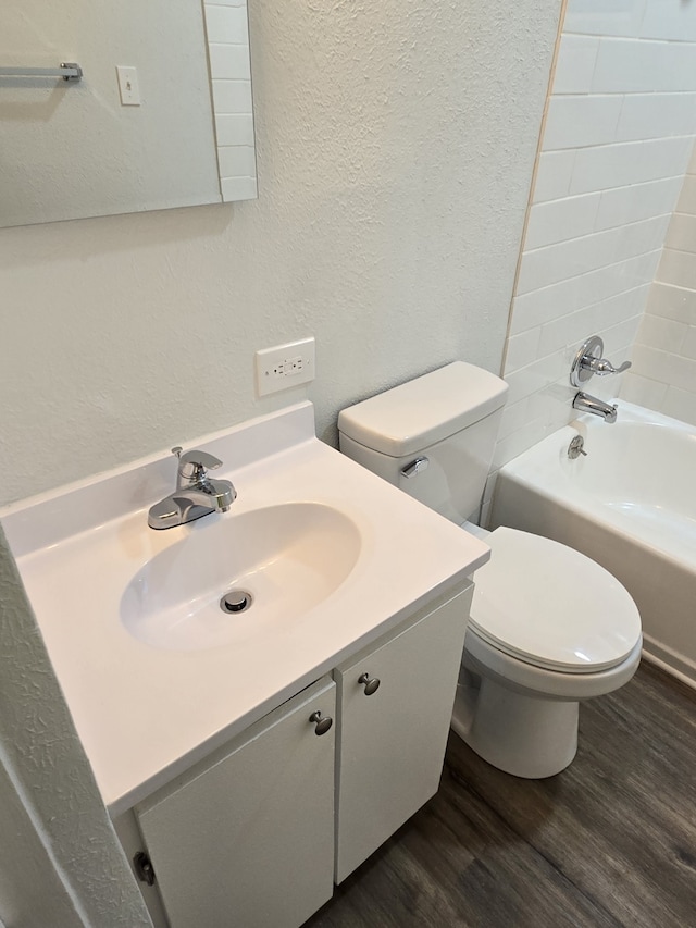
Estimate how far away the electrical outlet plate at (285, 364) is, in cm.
117.2
